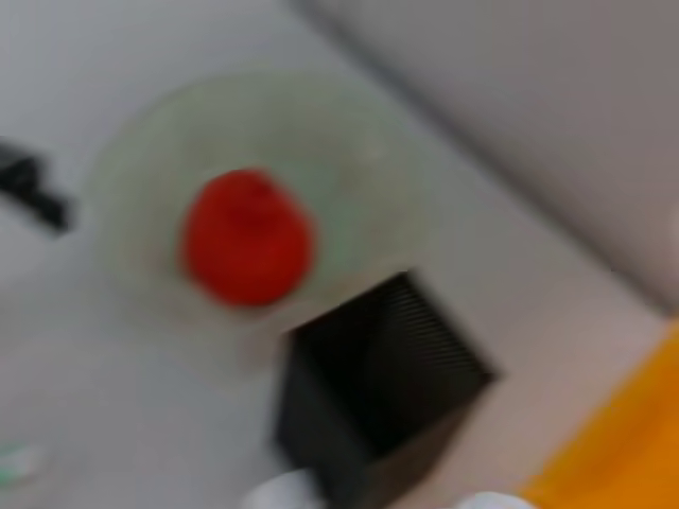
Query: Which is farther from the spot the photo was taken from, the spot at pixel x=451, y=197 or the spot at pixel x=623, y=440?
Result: the spot at pixel x=451, y=197
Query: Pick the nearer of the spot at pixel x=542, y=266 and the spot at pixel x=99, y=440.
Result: the spot at pixel x=99, y=440
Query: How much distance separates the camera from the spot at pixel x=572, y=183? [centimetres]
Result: 48.8 cm
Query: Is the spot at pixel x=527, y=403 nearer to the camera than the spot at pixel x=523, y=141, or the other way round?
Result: the spot at pixel x=527, y=403
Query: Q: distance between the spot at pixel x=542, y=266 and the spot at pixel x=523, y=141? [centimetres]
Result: 10.6 cm
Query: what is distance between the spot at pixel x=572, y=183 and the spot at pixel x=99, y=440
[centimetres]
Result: 36.8 cm
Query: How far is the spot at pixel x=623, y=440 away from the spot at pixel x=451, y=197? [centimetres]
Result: 20.7 cm
